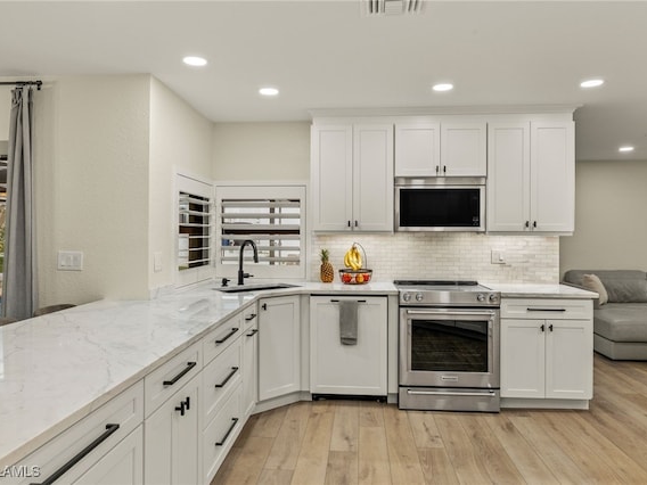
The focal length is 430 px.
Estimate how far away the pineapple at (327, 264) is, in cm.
398.2
